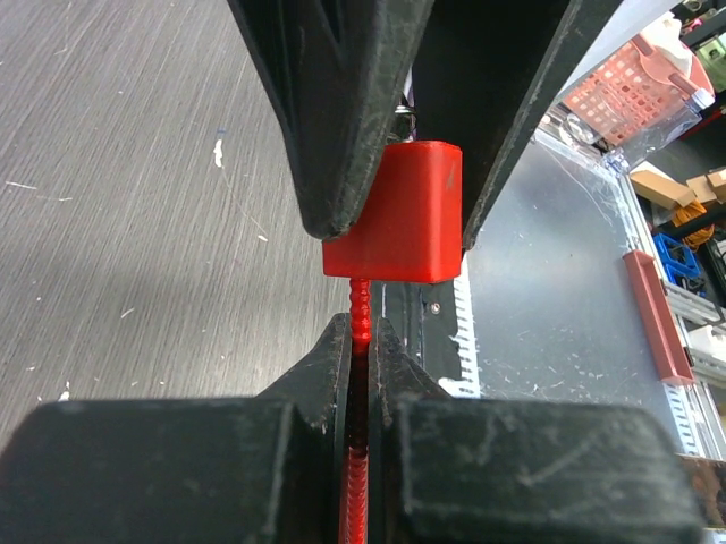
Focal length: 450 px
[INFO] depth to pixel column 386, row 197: 3.8 in
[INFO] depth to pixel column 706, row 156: 158.7 in
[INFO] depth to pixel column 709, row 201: 126.5 in
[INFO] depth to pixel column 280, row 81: 3.9 in
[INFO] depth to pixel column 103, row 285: 11.8 in
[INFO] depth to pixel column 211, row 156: 15.5 in
